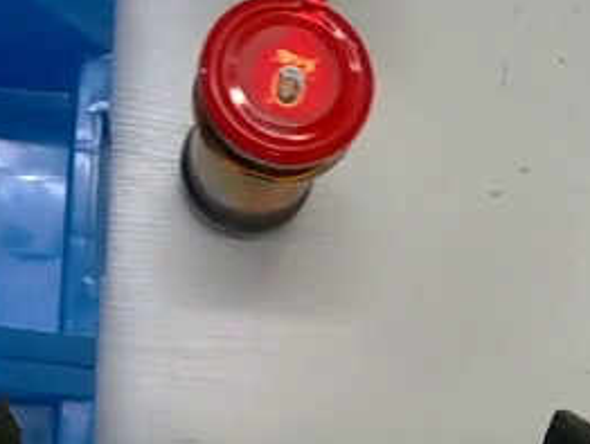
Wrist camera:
Input: What is the Euclidean distance between the spot at <46, 413> and the spot at <305, 158>? (Unit: cm)
Output: About 18.5 centimeters apart.
Input: What is the Euclidean distance between the spot at <156, 391> and the spot at <57, 291>? (Unit: cm)
Output: About 6.8 centimeters apart.
Input: What is the Euclidean distance between the spot at <5, 30> and the spot at <188, 136>? (Unit: cm)
Output: About 9.2 centimeters apart.
Input: Tell me the distance from the viewpoint to the spot at <46, 413>. (Unit: cm)
Output: About 41.1 centimeters.
